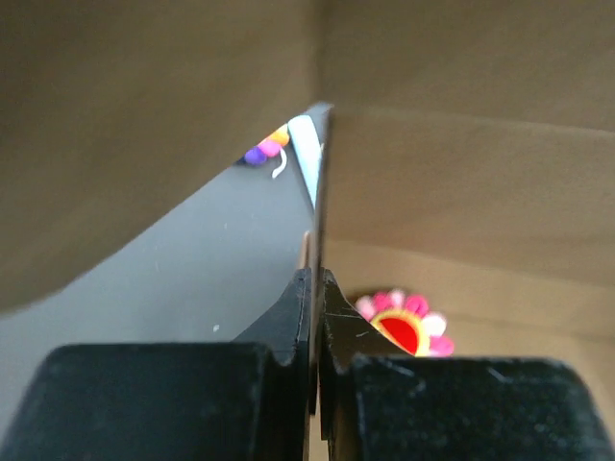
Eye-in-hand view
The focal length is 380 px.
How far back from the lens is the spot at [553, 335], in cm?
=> It's roughly 26.4 cm from the lens.
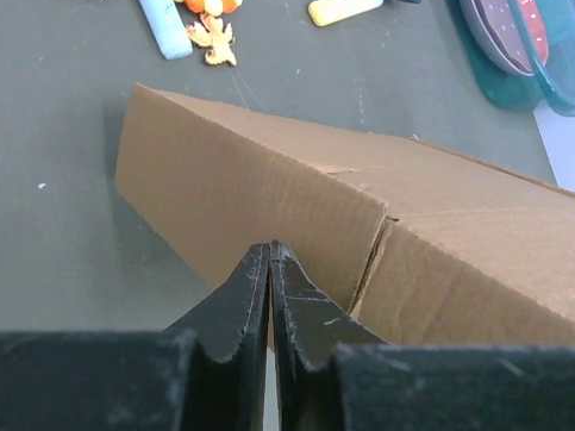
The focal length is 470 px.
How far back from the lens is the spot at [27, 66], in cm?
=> It's roughly 25.7 cm from the lens.
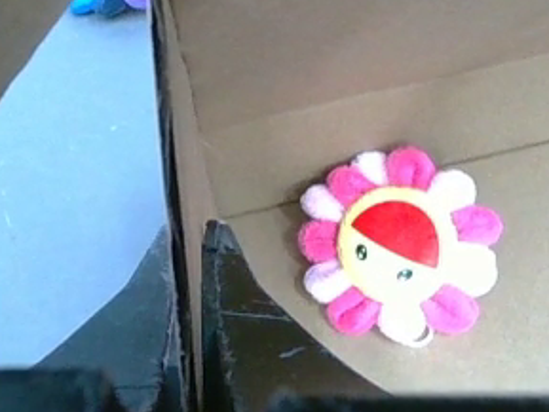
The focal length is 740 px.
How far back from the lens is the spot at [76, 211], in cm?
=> It's roughly 29.0 cm from the lens.
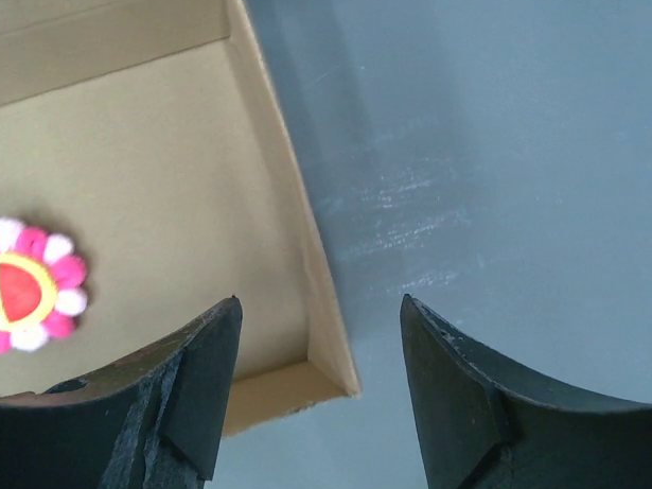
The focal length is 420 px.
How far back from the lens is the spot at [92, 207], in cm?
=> It's roughly 22.4 cm from the lens.
